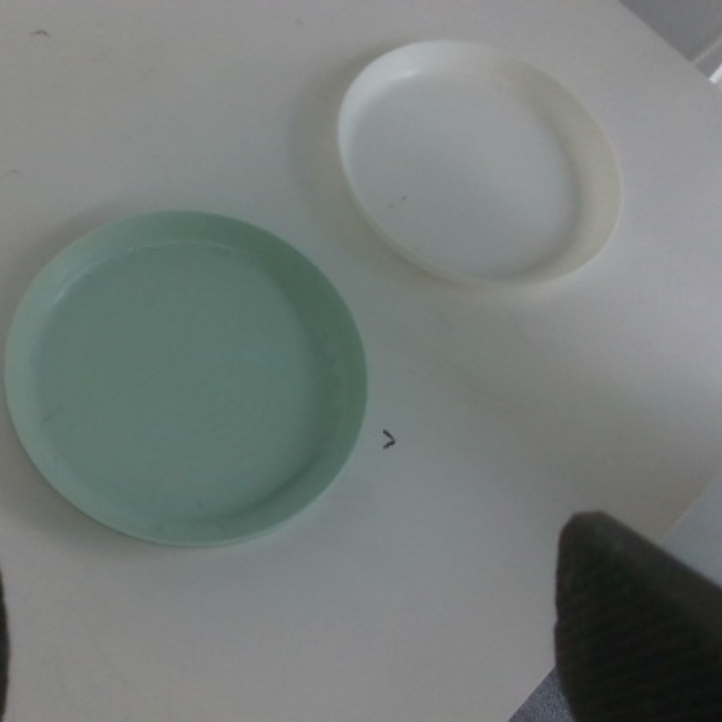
Would the mint green bowl at (187,378) go between two walls 28cm apart? Return a boolean.
true
From the camera, how far is the mint green bowl at (187,378)? Use centimetres. No need to be exact. Answer in a sentence.
Its depth is about 49cm.
